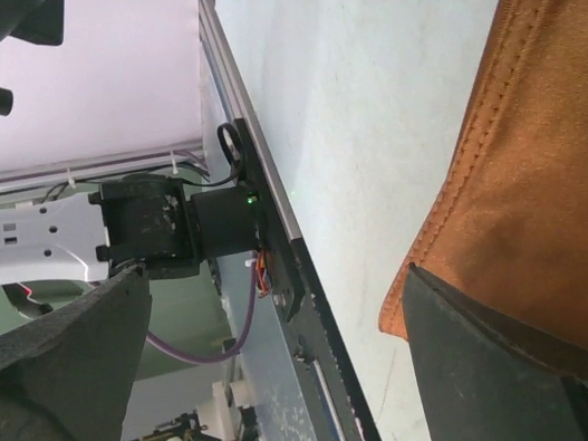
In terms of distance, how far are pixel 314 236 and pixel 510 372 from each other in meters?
0.265

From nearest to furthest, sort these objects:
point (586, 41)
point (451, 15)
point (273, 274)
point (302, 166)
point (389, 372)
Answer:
point (586, 41) → point (451, 15) → point (389, 372) → point (302, 166) → point (273, 274)

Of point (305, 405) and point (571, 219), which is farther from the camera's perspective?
point (305, 405)

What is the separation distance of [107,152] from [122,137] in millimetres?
38

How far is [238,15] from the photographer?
0.428 metres

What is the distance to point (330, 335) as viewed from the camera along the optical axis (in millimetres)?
354

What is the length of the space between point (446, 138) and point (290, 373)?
0.378 m

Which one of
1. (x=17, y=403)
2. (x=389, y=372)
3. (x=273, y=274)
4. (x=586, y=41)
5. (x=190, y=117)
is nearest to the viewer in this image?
(x=17, y=403)

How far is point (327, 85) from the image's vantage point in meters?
0.270

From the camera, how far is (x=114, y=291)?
4.52 inches

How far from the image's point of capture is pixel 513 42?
0.123 m

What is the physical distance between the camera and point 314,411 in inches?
16.83

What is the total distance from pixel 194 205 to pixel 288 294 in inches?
4.52

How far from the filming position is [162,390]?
1905 mm

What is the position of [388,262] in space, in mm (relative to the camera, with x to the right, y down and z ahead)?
(47, 21, 242)

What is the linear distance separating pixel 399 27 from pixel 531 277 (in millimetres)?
110

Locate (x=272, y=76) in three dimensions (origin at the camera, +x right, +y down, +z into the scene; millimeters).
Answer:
(-16, -110, 366)

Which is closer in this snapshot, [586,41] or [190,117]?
[586,41]

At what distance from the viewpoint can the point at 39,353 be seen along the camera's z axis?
0.260 feet

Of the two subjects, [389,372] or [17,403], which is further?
[389,372]

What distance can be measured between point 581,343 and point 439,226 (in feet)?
0.182

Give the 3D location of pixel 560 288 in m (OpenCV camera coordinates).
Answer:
(0.071, 0.018, 0.130)

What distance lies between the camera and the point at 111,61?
62.3cm
